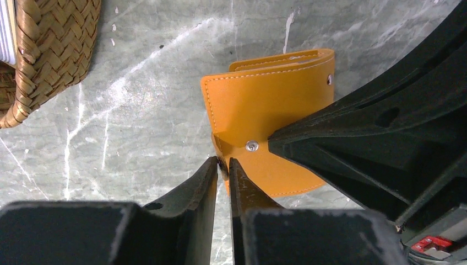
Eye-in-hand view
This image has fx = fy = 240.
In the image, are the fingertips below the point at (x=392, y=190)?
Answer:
No.
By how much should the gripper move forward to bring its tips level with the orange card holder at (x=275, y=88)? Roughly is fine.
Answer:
3cm ahead.
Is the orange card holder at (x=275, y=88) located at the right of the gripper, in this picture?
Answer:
yes
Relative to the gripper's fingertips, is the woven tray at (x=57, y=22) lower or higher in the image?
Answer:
In the image, the woven tray at (x=57, y=22) appears higher than the gripper's fingertips.
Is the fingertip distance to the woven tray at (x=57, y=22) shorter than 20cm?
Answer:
yes
